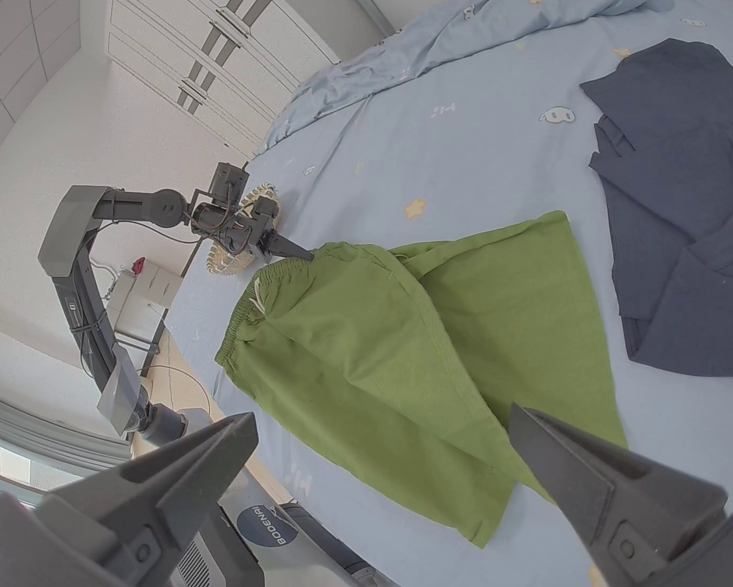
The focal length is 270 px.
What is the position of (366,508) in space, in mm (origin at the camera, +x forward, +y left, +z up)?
(244, 1, -223)

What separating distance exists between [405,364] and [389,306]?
0.065m

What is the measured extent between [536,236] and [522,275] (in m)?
0.041

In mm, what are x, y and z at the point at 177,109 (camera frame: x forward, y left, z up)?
(1843, 1703, 1605)

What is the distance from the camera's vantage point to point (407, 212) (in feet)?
1.262

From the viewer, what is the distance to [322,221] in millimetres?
524

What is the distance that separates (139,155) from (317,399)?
2.922 metres

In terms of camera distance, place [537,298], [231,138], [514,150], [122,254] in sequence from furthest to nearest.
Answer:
[122,254]
[231,138]
[514,150]
[537,298]

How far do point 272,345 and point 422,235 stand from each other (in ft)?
0.941

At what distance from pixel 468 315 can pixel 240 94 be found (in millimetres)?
2098

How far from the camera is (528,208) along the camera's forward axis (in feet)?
0.869

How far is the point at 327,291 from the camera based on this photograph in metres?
0.343

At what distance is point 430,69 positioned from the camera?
0.548m

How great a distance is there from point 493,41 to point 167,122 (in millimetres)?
2815

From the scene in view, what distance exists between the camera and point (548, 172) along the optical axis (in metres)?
0.263

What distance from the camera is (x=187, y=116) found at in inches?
75.11

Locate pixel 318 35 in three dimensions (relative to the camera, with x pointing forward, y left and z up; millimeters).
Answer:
(996, 242, 1237)

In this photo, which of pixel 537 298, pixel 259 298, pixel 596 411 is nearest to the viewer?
pixel 596 411

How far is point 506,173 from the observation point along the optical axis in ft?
0.985

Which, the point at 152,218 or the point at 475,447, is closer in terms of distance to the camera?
the point at 475,447

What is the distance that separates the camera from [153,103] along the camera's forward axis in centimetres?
176.7

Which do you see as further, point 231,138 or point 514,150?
point 231,138

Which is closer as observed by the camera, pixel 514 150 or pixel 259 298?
pixel 514 150
